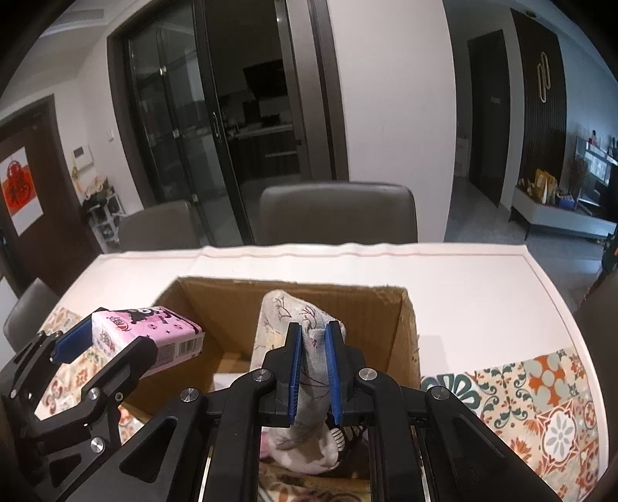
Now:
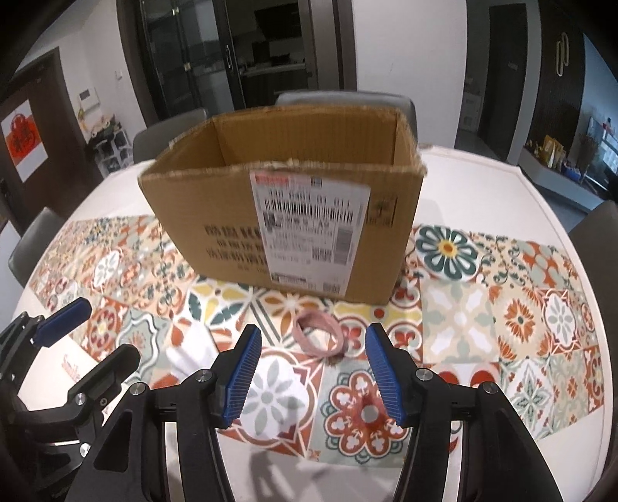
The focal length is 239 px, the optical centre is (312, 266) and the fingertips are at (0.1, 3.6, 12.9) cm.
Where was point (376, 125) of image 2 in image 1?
[375, 307]
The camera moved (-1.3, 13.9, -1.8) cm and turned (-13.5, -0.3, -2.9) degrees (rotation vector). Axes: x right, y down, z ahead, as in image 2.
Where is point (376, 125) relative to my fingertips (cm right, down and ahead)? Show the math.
In image 1: (375, 307)
Lens distortion: too large to triangulate
Estimated depth ≈ 21.2 cm
Right of the camera ≈ 6.6 cm
Down from the camera ≈ -14.7 cm
Offset = (right, down, depth) - fingertips = (6.6, -14.7, 21.2) - (0.1, 3.6, 12.9) = (6.5, -18.3, 8.3) cm
Is that point where the fingertips would close? no
